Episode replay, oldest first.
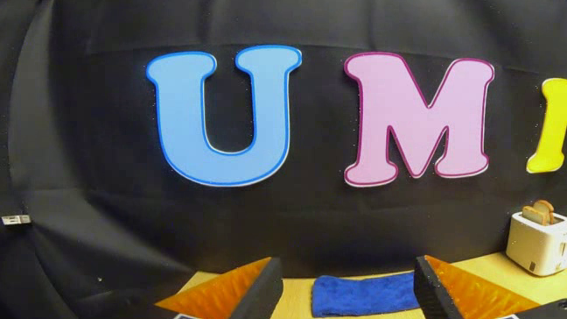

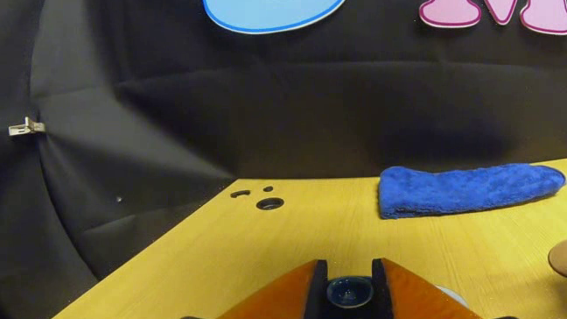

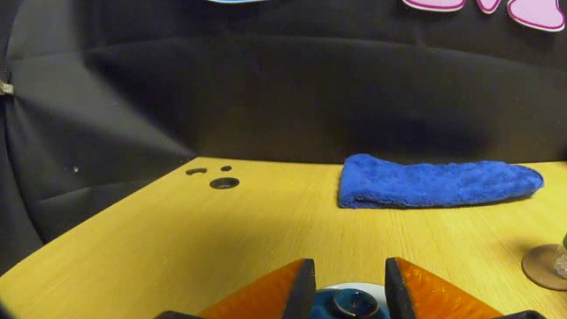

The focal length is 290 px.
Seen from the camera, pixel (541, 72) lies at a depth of 13.2 inches.
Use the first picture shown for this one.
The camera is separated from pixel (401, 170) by 21.8 inches.
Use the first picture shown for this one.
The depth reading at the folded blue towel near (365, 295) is 23.4 inches.
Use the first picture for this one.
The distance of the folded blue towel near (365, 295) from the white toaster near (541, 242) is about 18.1 inches.
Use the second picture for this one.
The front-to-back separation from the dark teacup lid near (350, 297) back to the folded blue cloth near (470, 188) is 12.0 inches.
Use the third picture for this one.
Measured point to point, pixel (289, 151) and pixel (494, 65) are 17.5 inches apart.
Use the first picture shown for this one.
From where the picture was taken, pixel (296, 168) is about 22.7 inches away.
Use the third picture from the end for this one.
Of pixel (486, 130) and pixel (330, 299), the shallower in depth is pixel (486, 130).
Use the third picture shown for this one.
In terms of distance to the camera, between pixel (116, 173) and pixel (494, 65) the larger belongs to pixel (116, 173).
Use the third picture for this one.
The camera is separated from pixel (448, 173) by 17.4 inches.
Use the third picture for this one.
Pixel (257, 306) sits 4.1 inches from the camera.
